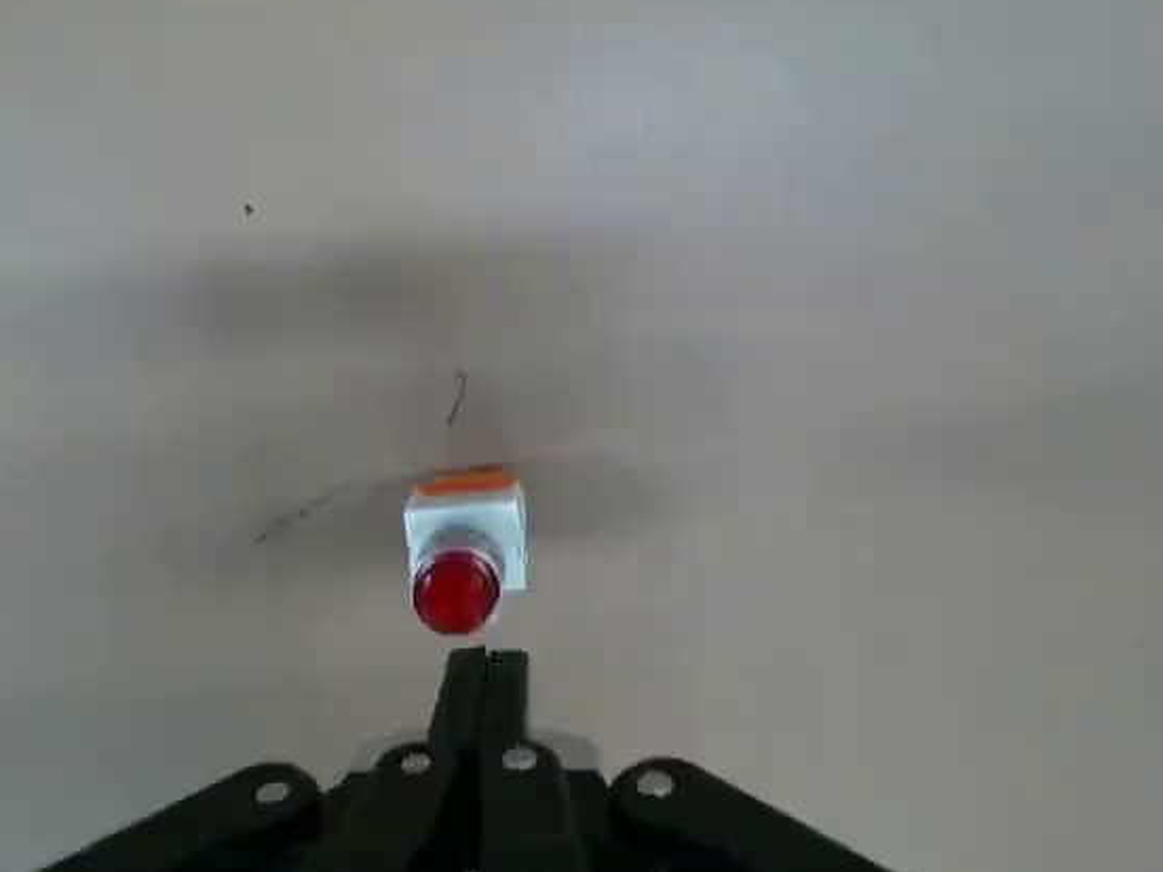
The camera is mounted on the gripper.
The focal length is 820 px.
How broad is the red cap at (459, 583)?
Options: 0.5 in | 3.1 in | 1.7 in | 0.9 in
0.9 in
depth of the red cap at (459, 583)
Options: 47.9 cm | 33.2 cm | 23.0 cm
23.0 cm
